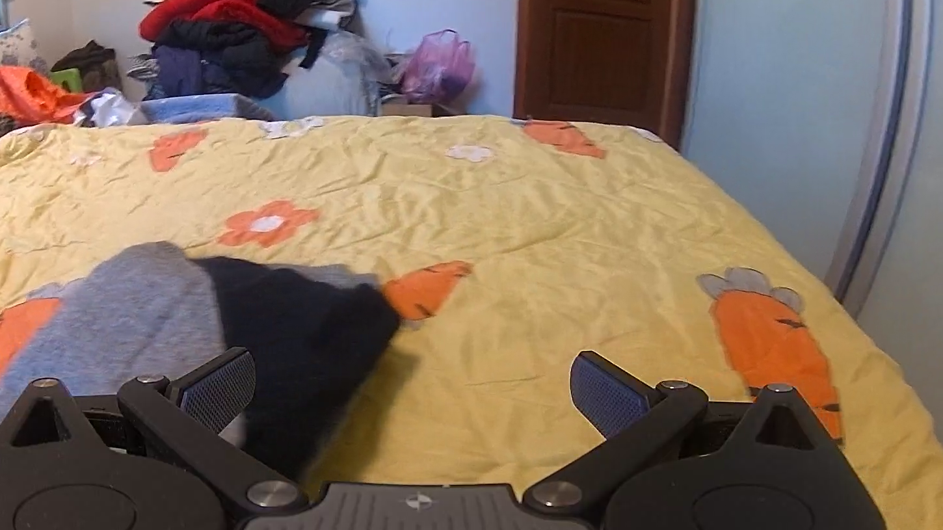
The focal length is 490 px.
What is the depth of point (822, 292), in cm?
31.9
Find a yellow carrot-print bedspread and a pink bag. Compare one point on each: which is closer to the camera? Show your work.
Yellow carrot-print bedspread: at (518, 248), depth: about 41.2 cm
Pink bag: at (442, 66), depth: about 204.5 cm
Compare the depths: 41.2 < 204.5
Closer: yellow carrot-print bedspread
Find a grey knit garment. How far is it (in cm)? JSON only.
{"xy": [146, 313], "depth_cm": 25.5}
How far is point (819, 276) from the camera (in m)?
0.669
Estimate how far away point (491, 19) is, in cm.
223.4
